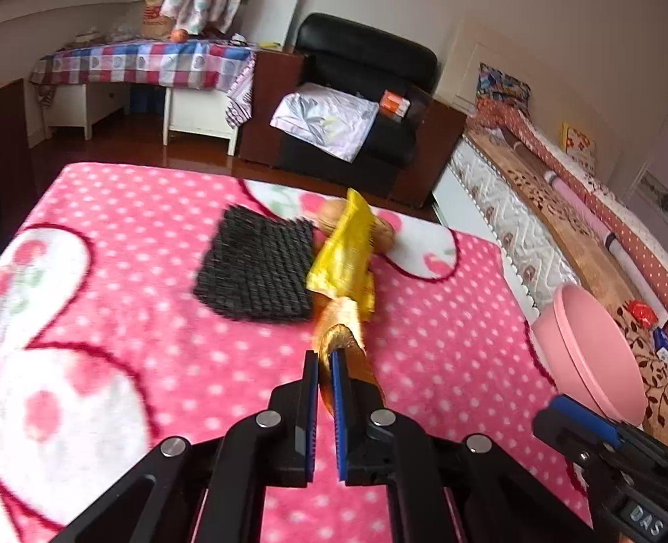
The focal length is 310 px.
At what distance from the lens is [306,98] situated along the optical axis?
1.114 metres

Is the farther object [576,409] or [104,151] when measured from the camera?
[104,151]

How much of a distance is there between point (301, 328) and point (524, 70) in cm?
213.1

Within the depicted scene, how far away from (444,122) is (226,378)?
1.318 m

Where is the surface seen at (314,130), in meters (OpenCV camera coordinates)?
(-0.075, -0.567, 1.151)

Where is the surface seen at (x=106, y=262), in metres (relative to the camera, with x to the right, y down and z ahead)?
(-0.170, -0.009, 0.185)

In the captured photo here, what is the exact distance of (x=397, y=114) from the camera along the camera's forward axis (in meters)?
1.416

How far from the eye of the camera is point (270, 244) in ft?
0.754

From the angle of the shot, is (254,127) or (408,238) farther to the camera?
(254,127)

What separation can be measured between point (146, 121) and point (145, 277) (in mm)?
1802

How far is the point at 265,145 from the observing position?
1253 mm

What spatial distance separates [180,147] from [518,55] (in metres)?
2.038

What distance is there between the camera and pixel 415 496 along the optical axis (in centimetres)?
5.1

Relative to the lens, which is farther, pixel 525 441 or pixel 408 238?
pixel 408 238

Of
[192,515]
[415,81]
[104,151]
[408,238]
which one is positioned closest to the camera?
[192,515]

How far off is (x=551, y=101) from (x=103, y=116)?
2.785 m

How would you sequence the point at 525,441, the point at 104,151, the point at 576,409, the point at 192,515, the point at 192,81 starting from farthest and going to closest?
the point at 104,151, the point at 192,81, the point at 525,441, the point at 576,409, the point at 192,515

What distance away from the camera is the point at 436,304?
26.6 cm

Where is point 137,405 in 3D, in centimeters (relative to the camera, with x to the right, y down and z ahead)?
(-10.7, 7.2, 13.1)

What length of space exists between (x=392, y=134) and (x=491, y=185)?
47.2 cm

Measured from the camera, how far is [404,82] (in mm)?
1442

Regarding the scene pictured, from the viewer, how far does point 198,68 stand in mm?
997

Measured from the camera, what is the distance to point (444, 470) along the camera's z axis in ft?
0.211
